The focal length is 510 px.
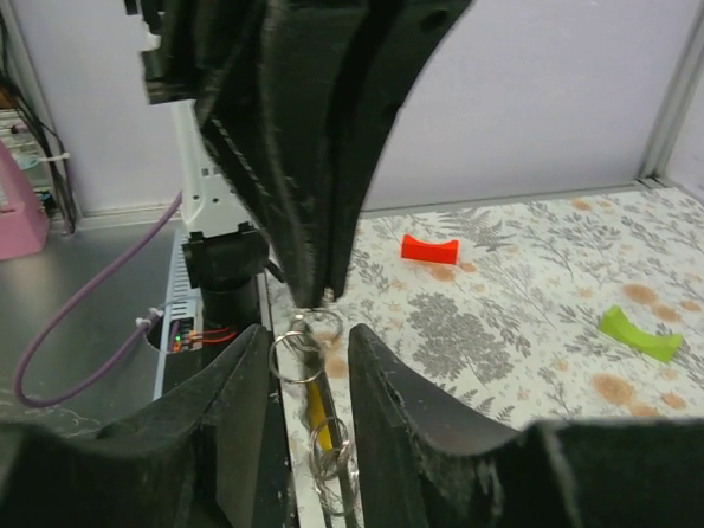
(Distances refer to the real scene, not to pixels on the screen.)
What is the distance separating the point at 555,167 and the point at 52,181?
85.2 centimetres

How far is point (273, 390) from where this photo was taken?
528 mm

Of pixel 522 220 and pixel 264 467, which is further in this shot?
pixel 522 220

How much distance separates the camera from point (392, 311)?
0.634 meters

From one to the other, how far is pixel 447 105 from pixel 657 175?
0.441 meters

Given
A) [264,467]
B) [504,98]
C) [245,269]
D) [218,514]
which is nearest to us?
[218,514]

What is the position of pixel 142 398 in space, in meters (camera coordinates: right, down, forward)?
(-0.217, 0.139, 0.511)

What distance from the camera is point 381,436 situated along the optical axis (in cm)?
7.7

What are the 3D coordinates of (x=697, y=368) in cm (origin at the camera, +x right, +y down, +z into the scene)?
(36.7, 11.2, 57.1)

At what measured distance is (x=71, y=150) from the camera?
0.748 metres

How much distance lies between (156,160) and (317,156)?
714 millimetres

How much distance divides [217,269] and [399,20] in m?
0.424

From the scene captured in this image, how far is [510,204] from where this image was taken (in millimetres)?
860

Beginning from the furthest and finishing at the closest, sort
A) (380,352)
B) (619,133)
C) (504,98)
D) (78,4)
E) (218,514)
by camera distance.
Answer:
(619,133)
(504,98)
(78,4)
(380,352)
(218,514)

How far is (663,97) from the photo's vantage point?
0.920 m

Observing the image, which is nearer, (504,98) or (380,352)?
(380,352)

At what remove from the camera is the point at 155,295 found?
64.7 cm

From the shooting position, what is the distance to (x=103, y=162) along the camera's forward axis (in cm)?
77.1

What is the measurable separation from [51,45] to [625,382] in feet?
2.680

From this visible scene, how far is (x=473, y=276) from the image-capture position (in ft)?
2.279

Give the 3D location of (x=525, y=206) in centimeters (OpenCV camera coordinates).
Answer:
(27.7, -9.2, 84.6)

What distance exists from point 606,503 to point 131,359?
59.4 cm

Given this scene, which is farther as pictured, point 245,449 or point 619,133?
point 619,133
